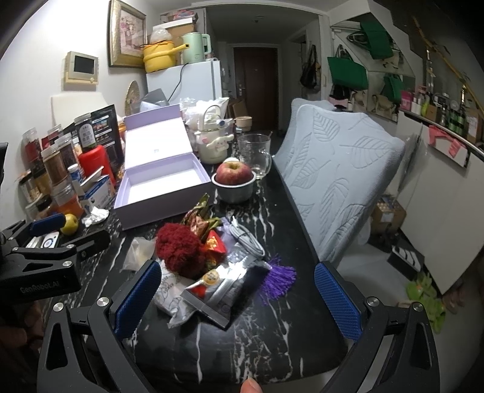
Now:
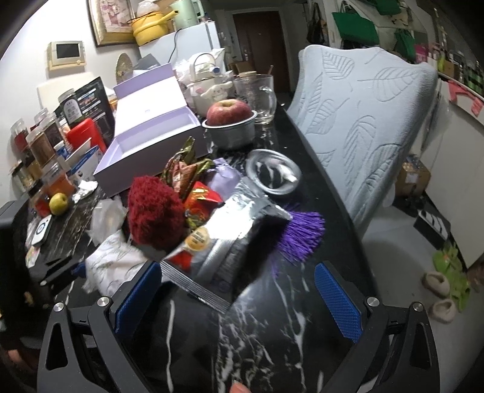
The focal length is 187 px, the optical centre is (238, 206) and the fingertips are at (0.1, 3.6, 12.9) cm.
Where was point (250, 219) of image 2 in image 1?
[245, 268]
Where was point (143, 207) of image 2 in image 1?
[181, 245]
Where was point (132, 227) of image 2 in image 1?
[168, 257]
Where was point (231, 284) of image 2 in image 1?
[231, 307]
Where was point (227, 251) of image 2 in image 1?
[230, 286]
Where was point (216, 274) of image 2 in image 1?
[221, 300]
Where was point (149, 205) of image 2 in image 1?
[186, 244]
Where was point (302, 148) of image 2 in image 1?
[288, 206]
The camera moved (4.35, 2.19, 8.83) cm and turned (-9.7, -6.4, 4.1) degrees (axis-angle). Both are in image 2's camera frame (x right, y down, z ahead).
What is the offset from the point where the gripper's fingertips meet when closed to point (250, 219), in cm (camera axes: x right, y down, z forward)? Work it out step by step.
In image 1: (245, 268)
Lens distortion: too large to triangulate
Estimated depth: about 15.9 cm
Right of the camera = (x - centre x) * depth / focal length = (250 - 238) * 15.9 / 187 = 1.0 cm
Down from the camera = (y - centre y) * depth / focal length = (219 - 206) * 15.9 / 187 = 1.1 cm
Offset = (right, down, depth) - fingertips = (1.0, 1.1, 15.9) - (0.1, 3.6, 12.9) = (0.9, -2.5, 3.0) cm
If I closed now, would that point be between the fingertips? no
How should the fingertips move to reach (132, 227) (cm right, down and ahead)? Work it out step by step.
In image 1: (168, 257)
Lens distortion: too large to triangulate
Estimated depth: about 14.7 cm
Right of the camera: about -9.5 cm
Down from the camera: about 1.9 cm
Offset = (right, down, depth) - fingertips = (-9.5, 1.9, 14.7) - (0.1, 3.6, 12.9) = (-9.6, -1.7, 1.8) cm
If I closed now, would that point be between the fingertips? no
